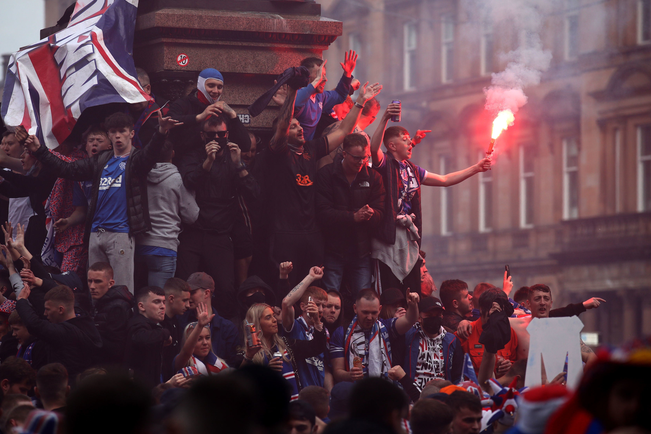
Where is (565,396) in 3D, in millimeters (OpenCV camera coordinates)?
(816, 608, 8233)

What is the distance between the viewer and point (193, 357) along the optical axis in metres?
16.9

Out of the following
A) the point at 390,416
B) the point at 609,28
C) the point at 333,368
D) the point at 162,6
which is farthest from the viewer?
the point at 609,28

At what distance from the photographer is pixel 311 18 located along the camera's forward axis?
72.0ft

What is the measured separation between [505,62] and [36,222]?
53974 mm

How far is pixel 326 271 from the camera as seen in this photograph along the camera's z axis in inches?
797

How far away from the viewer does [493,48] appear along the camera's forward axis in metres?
79.6

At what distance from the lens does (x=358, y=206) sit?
66.2 feet

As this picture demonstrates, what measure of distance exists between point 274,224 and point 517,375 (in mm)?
4088

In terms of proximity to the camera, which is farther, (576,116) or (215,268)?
(576,116)

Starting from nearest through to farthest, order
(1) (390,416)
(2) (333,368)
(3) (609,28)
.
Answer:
(1) (390,416)
(2) (333,368)
(3) (609,28)

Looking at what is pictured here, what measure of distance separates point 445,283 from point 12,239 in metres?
4.00

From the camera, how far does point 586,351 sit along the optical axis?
18.4 meters

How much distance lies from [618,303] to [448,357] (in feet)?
176

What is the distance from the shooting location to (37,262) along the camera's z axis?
721 inches

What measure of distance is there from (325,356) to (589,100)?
58.9 meters

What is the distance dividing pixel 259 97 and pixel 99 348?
4.53 meters

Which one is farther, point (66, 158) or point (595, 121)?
point (595, 121)

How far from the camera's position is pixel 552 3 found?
69.9m

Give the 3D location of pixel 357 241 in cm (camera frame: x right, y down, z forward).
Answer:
(26, 21, 2027)

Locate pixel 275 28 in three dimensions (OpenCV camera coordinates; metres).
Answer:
(-0.44, -1.68, 21.55)

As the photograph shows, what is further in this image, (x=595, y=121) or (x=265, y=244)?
(x=595, y=121)

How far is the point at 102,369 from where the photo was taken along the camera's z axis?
1503cm
